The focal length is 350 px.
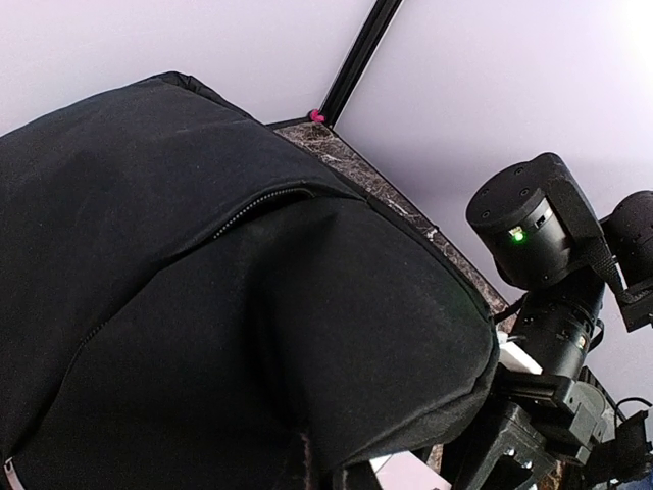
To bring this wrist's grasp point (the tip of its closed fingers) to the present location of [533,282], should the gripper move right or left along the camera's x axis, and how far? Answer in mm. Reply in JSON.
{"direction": "right", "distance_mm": 122}

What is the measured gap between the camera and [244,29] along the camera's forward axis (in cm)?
38.7

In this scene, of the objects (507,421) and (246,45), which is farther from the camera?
(246,45)

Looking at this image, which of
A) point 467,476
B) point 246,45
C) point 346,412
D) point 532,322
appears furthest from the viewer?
point 246,45

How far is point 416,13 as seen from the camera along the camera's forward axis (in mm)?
503

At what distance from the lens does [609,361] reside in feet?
1.566

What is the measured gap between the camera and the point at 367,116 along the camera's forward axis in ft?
2.140

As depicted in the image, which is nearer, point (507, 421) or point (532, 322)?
point (507, 421)

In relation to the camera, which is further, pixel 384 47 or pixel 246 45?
pixel 384 47

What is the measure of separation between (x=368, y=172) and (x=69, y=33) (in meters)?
0.485

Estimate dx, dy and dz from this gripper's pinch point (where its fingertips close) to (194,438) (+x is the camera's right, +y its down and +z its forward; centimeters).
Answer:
(-4.8, 1.6, 1.7)

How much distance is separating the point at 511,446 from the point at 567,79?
0.518 meters

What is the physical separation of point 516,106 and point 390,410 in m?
0.549

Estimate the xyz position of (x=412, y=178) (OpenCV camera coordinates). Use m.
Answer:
(0.179, -0.128, 0.636)

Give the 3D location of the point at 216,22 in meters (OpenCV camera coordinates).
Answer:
(-0.121, -0.268, 0.351)

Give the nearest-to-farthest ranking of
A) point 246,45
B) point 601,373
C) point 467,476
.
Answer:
point 467,476
point 246,45
point 601,373

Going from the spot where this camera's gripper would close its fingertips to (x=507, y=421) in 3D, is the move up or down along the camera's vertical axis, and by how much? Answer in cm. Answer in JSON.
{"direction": "down", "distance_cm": 2.4}

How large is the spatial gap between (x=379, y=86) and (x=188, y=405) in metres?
0.636

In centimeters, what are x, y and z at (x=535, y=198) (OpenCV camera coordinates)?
(11.1, -2.4, 15.4)

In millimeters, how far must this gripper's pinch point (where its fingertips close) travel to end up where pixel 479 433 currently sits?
86

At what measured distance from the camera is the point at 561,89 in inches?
15.86

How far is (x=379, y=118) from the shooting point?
0.638 metres

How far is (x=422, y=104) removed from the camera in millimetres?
568

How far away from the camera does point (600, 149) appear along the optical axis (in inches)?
15.52

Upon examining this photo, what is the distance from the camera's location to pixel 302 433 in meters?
0.080

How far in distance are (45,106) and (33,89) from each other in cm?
2.7

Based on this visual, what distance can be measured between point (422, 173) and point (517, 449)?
1.813ft
